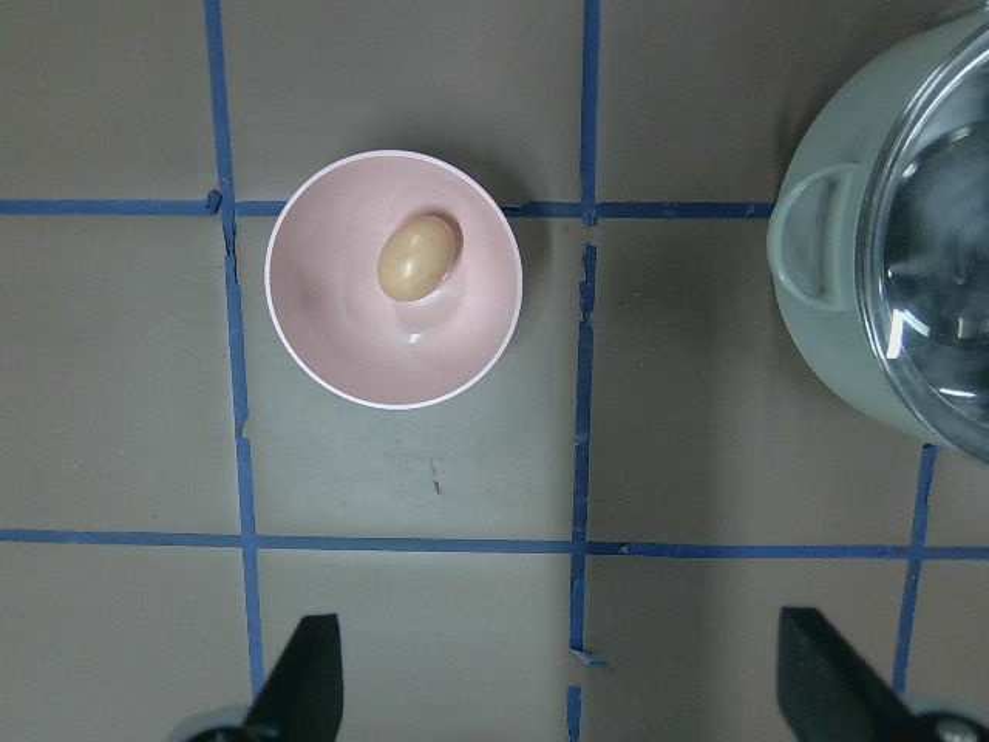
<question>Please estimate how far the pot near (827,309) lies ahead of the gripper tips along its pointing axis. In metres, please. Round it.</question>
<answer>0.21 metres</answer>
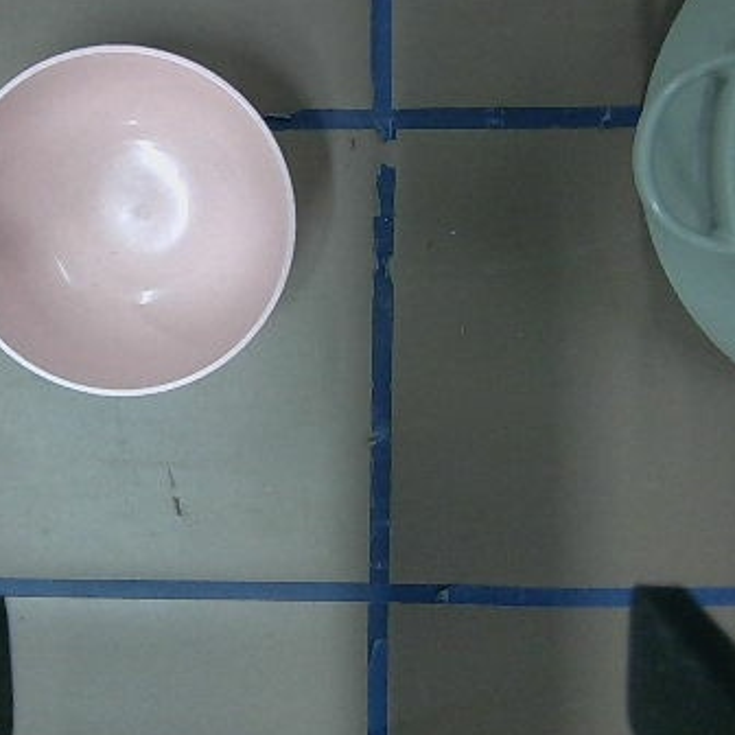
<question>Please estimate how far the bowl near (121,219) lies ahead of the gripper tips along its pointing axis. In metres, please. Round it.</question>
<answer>0.34 metres</answer>
